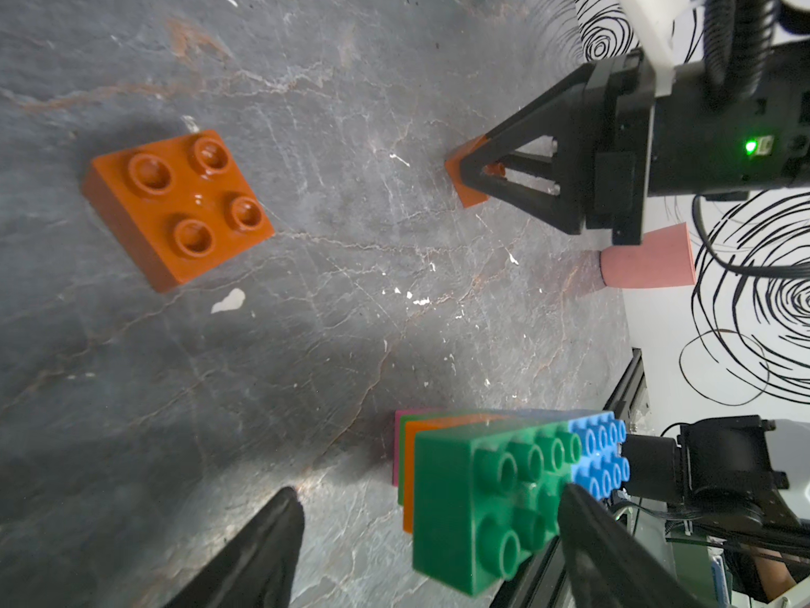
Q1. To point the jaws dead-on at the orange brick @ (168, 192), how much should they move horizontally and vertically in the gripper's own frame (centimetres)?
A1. left 6.4 cm, up 7.1 cm

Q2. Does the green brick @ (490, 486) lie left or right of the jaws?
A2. right

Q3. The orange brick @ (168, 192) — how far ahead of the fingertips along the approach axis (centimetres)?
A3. 2.5 cm

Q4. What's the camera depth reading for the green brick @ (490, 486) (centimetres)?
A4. 8.7 cm

